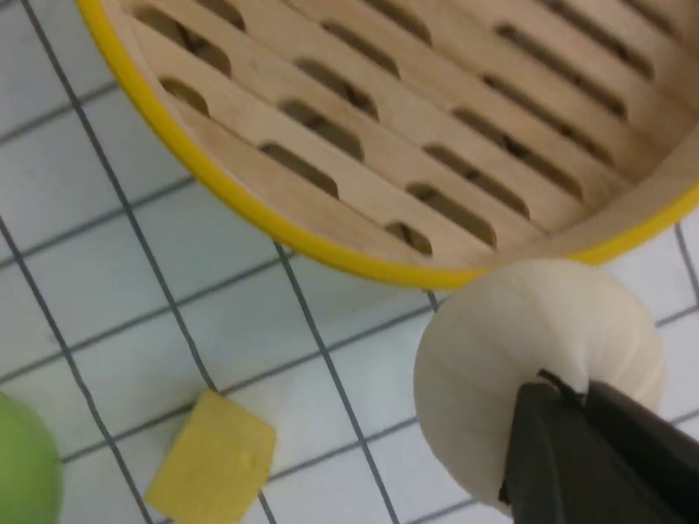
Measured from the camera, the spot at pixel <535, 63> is 23 cm away.
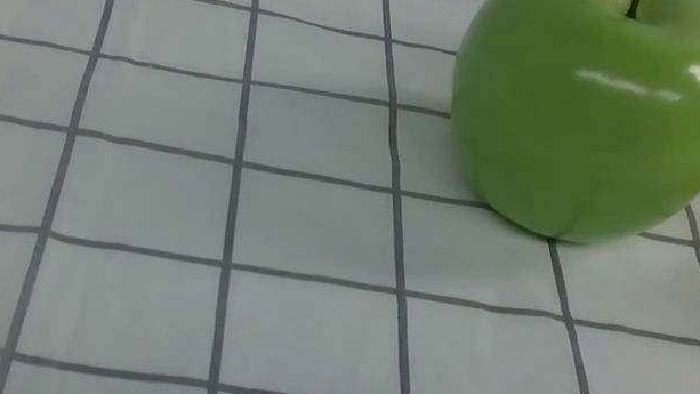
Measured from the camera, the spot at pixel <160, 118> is 31 cm away.
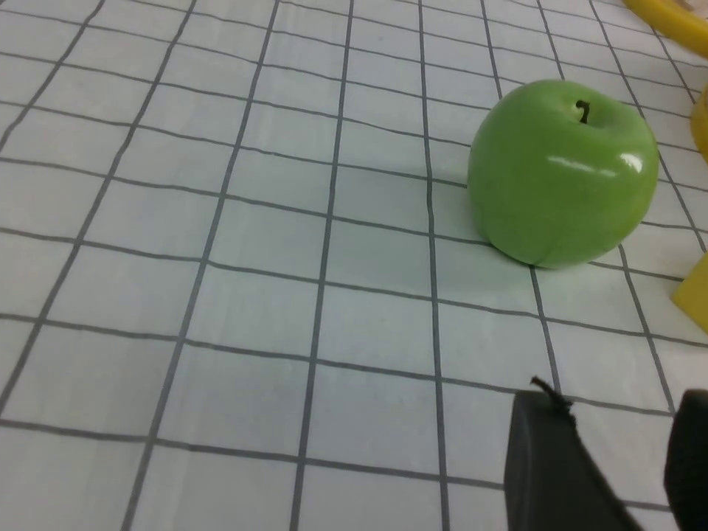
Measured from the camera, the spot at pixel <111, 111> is 32 cm away.
